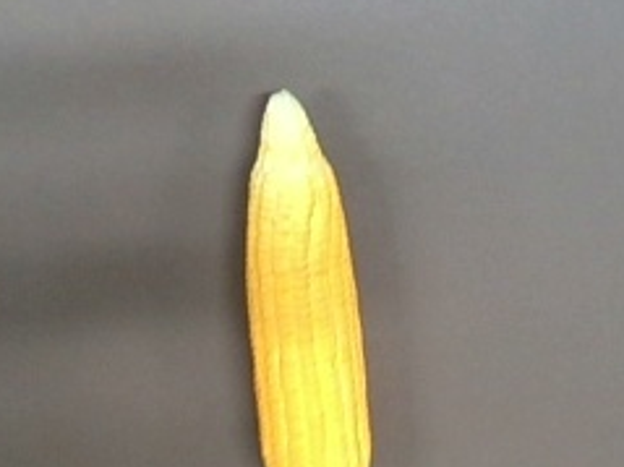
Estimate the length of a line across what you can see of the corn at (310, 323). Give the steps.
Physical span ≈ 4.8 cm
Edge pixels: (248, 330), (360, 319)
Span in pixels = √((360 − 248)² + (330 − 319)²) = 113 px
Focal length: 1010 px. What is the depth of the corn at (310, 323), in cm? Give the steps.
Depth = focal length × physical span / span in pixels = 1010 × 4.8 / 113 = 42.9 cm
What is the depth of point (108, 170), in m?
0.455
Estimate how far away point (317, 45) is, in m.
0.438
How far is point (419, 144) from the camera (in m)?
0.445
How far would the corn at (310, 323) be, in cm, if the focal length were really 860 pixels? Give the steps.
Depth = focal length × physical span / span in pixels = 860 × 4.8 / 113 = 36.5 cm
